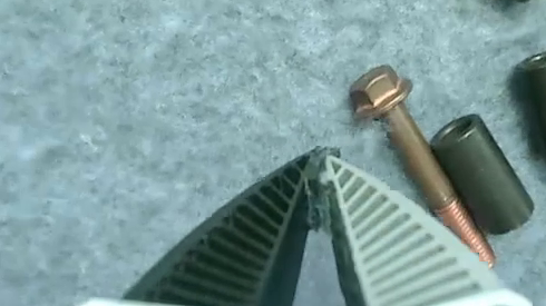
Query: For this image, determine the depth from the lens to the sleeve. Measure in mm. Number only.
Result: 150
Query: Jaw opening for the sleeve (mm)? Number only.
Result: 18
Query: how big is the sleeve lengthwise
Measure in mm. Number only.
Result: 37
